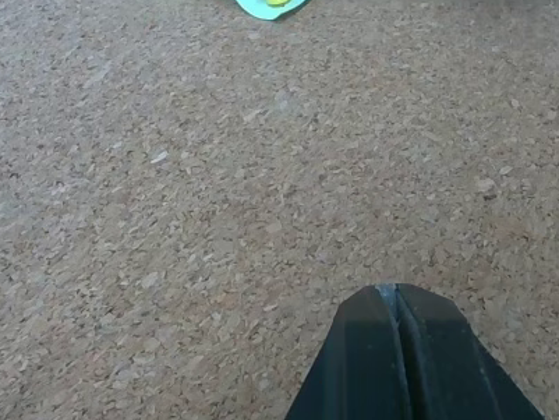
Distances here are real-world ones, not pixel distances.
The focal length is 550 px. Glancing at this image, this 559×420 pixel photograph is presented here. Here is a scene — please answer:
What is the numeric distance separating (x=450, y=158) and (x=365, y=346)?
0.208 feet

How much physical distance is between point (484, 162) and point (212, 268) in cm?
6.5

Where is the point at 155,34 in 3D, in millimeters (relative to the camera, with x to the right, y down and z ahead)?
(-37, -52, 173)

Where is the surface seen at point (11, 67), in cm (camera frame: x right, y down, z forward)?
(-7.7, -4.1, 17.0)

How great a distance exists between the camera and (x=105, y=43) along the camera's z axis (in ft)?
0.566

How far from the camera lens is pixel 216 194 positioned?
0.414 feet

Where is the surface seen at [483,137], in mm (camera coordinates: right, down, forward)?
(49, -17, 127)

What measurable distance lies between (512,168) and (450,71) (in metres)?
0.038

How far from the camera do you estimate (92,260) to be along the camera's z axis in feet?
0.390

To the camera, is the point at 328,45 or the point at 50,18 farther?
the point at 50,18

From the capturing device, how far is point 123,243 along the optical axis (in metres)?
0.121

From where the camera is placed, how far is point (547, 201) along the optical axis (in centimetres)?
11.3

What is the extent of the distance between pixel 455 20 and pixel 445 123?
0.046 m

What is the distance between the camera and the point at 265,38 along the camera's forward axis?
0.541 feet

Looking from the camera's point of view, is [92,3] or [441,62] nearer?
[441,62]

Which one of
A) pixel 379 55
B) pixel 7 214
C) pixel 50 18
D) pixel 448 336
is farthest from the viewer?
pixel 50 18

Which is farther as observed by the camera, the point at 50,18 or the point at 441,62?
the point at 50,18

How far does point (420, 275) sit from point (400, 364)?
0.114ft

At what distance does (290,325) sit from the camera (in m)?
0.102

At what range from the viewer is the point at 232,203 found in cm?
12.4

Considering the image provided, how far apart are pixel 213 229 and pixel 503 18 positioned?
107mm

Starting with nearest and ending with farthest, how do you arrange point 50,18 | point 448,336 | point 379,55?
point 448,336 < point 379,55 < point 50,18

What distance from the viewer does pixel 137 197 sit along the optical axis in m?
0.129
